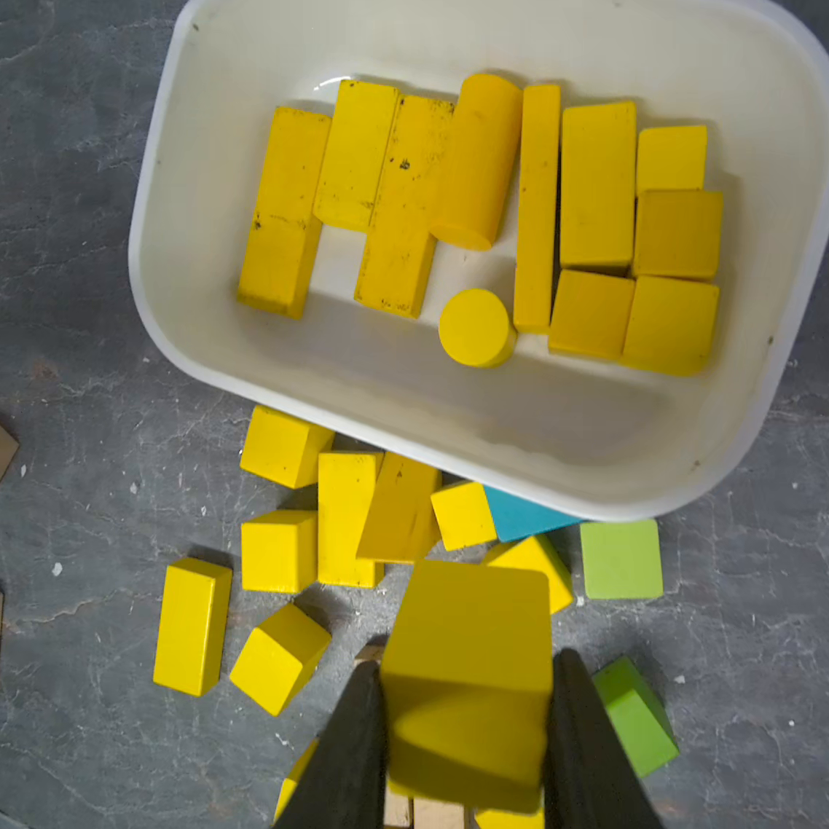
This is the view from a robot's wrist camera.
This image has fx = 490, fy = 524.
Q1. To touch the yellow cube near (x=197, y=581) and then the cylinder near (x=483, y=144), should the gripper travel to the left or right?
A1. right

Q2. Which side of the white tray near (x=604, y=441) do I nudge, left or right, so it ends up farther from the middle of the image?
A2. left

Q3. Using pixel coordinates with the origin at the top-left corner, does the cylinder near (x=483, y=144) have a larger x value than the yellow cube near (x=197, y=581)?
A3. yes

